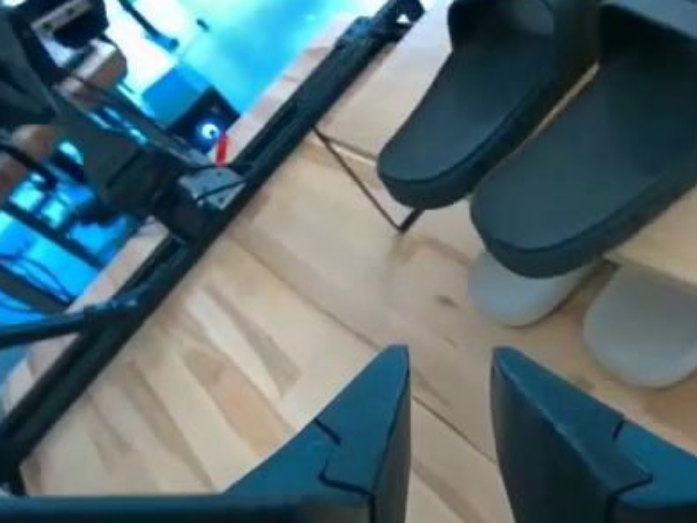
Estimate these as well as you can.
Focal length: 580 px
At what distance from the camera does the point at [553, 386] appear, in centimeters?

8.4 cm

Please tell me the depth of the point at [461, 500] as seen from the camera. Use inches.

15.8 in

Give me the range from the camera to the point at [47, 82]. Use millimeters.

425 mm

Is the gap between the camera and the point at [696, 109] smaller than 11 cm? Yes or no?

No

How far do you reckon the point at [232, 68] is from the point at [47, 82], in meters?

2.791 m

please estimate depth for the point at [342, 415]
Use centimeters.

7.5 cm

